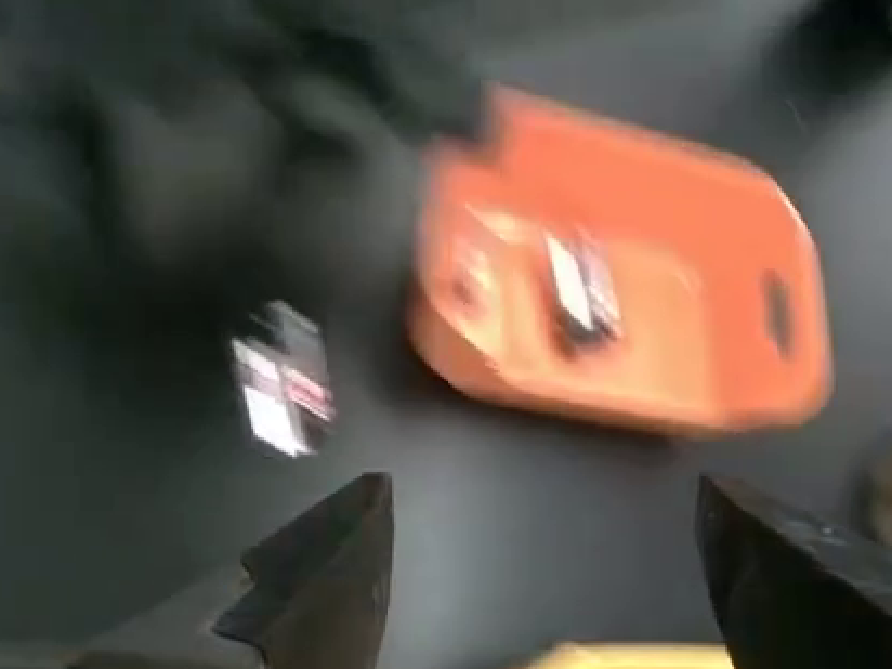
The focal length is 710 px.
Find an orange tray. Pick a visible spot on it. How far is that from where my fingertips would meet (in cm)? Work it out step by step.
Where the fingertips would meet: pixel (537, 504), depth ≈ 10.9 cm
Orange tray: pixel (615, 265), depth ≈ 31.2 cm
Forward = object depth − fingertip depth = 31.2 − 10.9 = 20.3 cm
Right of the fingertips ≈ 5.5 cm
Down from the fingertips ≈ -7.1 cm
Distance = √(forward² + right² + down²) = √(20.3² + 5.5² + (-7.1)²) = 22.2 cm
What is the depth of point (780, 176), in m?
0.388
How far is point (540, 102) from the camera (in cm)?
34.3
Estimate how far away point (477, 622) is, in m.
0.241
